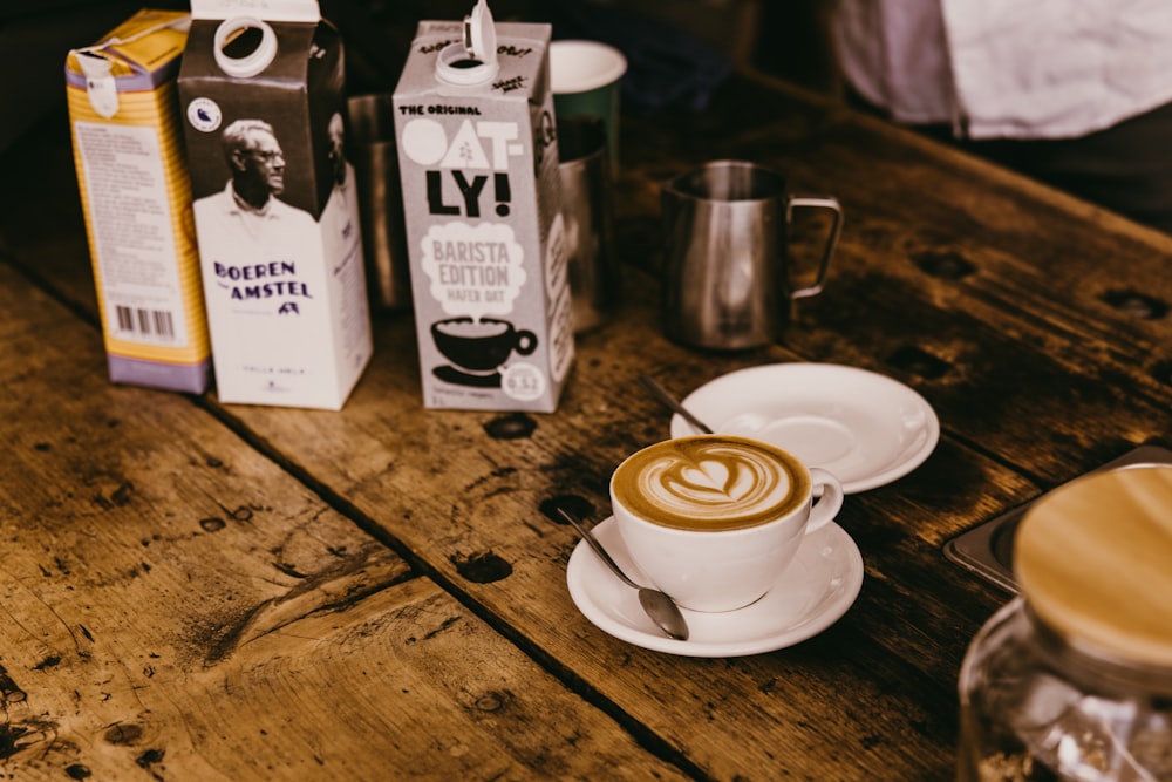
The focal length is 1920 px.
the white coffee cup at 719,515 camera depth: 92 cm.
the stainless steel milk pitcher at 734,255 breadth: 12 cm.
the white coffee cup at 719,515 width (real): 11 cm.
